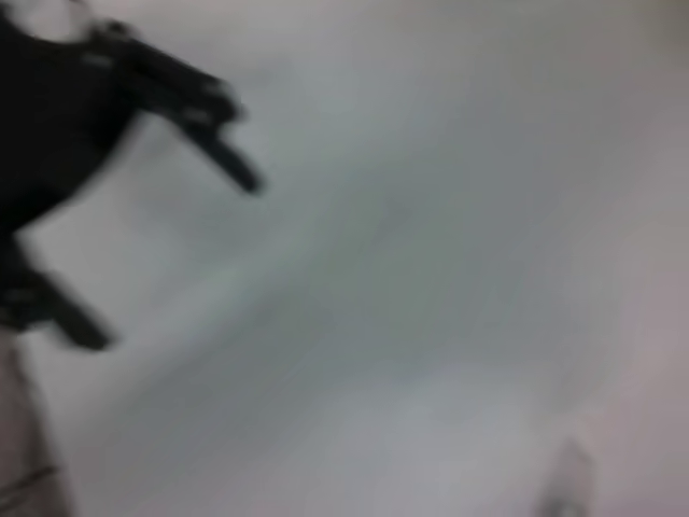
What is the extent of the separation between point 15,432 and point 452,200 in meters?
0.25

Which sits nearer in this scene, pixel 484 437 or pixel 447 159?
pixel 484 437

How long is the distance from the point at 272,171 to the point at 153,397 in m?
0.13

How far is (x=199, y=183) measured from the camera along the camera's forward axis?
0.35m

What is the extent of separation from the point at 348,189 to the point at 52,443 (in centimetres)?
19.7

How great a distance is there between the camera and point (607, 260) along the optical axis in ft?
0.91

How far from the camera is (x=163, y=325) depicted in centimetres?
33.1

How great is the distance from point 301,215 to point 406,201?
2.10 inches

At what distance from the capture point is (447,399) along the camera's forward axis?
280mm

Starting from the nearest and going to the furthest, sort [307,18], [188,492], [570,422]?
[570,422], [188,492], [307,18]

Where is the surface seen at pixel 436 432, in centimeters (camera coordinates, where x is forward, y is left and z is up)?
(27.7, -3.6, -7.3)

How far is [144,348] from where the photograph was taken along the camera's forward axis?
0.33m

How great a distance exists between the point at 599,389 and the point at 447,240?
0.293ft

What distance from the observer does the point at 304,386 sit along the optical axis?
30.0cm

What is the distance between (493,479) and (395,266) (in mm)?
101

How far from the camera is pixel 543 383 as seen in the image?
0.887ft

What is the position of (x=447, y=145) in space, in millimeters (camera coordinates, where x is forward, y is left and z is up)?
(312, -46, 55)

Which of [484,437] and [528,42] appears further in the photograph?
[528,42]

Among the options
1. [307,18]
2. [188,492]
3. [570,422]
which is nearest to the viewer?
[570,422]

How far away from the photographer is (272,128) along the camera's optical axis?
1.134 ft

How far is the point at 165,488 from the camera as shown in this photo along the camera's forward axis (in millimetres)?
306

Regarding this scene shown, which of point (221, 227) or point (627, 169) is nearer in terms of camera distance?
point (627, 169)

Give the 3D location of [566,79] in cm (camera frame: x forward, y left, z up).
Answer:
(30.4, -9.9, 8.4)
